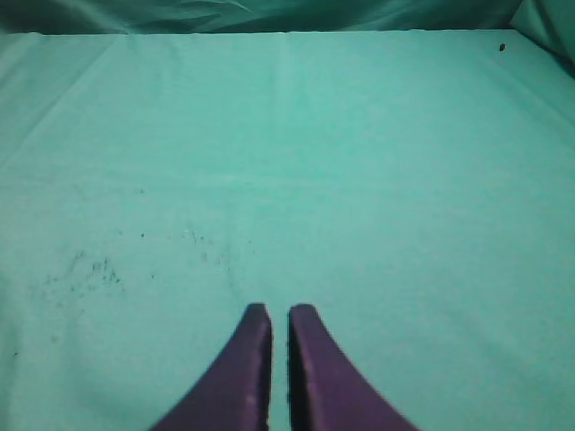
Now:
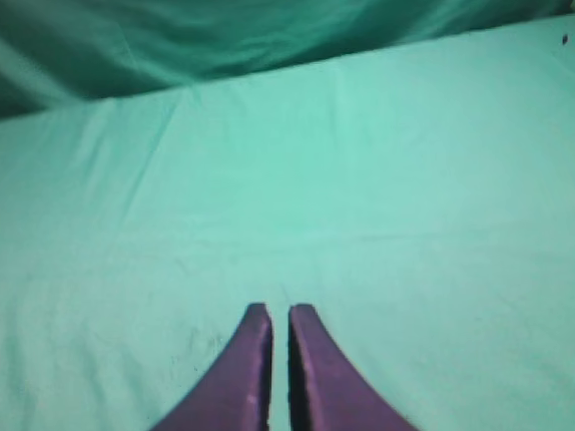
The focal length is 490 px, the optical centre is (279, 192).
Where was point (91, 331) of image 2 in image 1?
out of view
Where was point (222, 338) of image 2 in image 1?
[112, 262]
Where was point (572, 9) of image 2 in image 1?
[510, 26]
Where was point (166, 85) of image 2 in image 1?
[101, 30]
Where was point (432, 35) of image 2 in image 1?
[380, 28]
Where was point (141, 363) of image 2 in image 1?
[10, 279]
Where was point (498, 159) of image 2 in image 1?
[428, 134]
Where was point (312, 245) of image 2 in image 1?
[230, 186]
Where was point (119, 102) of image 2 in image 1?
[44, 37]
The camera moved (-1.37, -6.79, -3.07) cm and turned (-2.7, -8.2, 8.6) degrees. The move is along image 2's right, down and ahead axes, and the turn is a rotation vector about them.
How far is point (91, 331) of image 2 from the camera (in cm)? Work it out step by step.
In image 1: out of view, so can't triangulate
Depth: about 42.1 cm
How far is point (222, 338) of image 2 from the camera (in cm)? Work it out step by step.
In image 1: (112, 262)
Lens distortion: small
Without the rotation = (112, 262) rotated by (2.7, 8.2, -8.6) degrees = (198, 255)
Parallax in y = 255 - 338 = -83 px
Pixels from centre = 255 - 192 = 63 px
Depth = (focal length * move down - pixels from centre * move ahead) / parallax = (490 * (-6.79) - 63 * (-3.07)) / (-83) = (-3327.1 - (-193.41)) / (-83) = -3133.69 / (-83) = 37.8 cm
